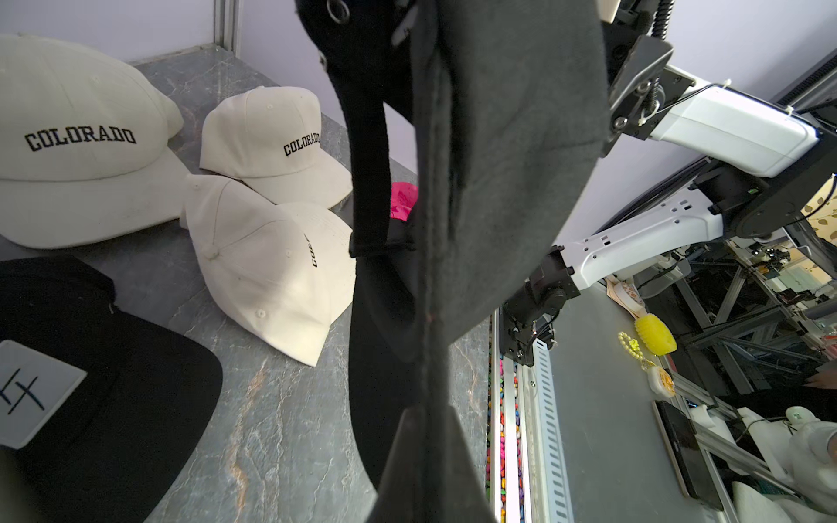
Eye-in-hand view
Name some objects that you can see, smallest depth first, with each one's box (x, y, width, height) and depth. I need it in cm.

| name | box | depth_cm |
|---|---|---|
| black cap | [0, 256, 222, 267] | 24.7 |
| white baseball cap | [181, 175, 174, 191] | 31.7 |
| white baseball cap | [200, 87, 152, 120] | 44.5 |
| black smartphone | [653, 401, 70, 110] | 54.9 |
| yellow bead chain | [618, 332, 38, 38] | 73.7 |
| yellow object | [635, 314, 42, 42] | 75.9 |

